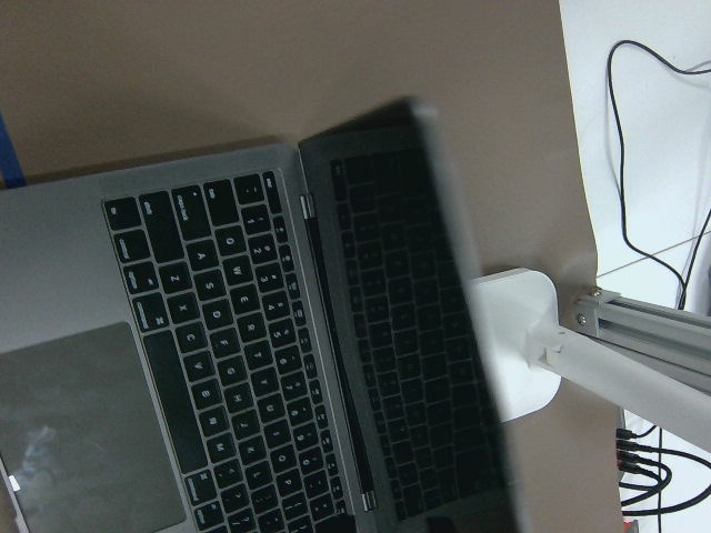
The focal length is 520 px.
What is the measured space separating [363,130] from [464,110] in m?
0.08

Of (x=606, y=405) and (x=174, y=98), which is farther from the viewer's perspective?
(x=606, y=405)

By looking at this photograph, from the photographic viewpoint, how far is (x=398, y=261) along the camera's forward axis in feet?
1.22

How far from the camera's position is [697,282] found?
23.19 inches

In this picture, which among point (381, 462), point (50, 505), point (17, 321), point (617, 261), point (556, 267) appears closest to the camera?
point (17, 321)

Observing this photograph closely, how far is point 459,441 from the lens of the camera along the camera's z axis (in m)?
0.41

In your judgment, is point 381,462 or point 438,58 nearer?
point 438,58

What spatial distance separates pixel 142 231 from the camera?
11.91 inches

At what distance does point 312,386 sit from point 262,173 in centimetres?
14.9

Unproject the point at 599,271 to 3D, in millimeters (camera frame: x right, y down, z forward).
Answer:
(248, 3, 524)

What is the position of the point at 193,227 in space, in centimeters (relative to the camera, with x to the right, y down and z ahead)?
(-9.8, -2.5, 31.3)

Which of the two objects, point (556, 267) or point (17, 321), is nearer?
point (17, 321)

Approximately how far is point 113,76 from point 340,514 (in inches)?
13.02

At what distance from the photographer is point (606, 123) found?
49.5cm

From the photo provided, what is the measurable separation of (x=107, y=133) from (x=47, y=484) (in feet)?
0.69

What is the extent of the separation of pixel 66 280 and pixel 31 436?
0.09m

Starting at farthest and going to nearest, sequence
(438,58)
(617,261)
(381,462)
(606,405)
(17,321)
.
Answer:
(617,261) → (606,405) → (381,462) → (438,58) → (17,321)

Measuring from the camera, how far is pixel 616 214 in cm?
52.1

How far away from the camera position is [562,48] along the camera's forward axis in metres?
0.40

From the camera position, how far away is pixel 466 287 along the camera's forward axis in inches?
15.54

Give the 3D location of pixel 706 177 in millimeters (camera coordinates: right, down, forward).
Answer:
(390, -102, 572)

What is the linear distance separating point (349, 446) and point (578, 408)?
0.720 feet

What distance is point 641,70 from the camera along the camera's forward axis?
1.664 ft
